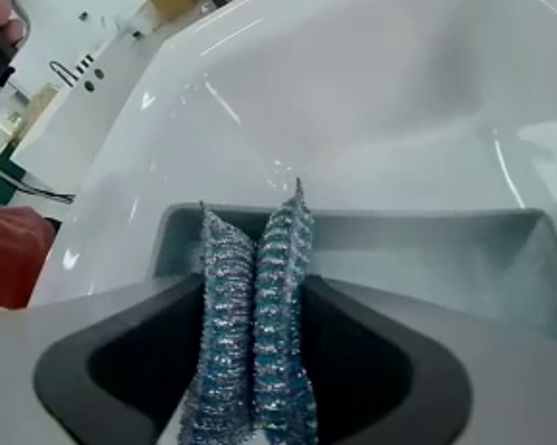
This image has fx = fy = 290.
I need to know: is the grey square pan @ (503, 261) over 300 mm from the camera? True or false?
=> False.
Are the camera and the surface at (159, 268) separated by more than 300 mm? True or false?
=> False.
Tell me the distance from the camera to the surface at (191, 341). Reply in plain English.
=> Looks like 97 mm.
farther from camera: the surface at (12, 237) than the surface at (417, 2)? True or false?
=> True.
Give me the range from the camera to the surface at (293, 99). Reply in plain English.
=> The surface at (293, 99) sits about 206 mm away.
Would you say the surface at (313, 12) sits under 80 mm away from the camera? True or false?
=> False.
